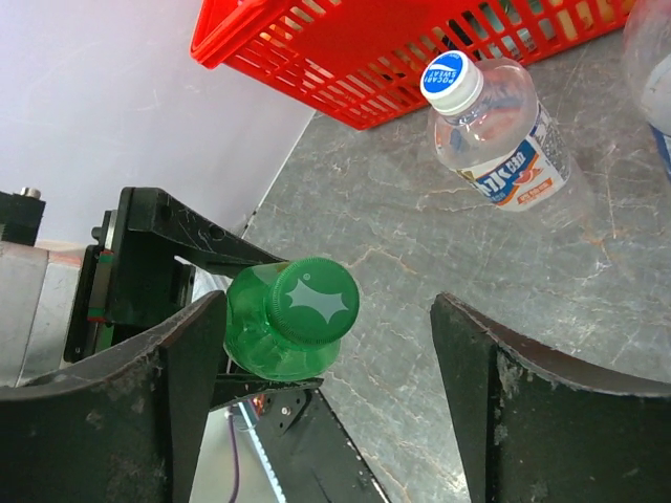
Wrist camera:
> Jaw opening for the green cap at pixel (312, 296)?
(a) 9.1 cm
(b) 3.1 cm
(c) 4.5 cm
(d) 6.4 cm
(b)
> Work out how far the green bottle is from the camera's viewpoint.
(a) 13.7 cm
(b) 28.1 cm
(a)
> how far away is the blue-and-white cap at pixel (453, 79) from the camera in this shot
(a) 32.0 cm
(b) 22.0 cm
(b)
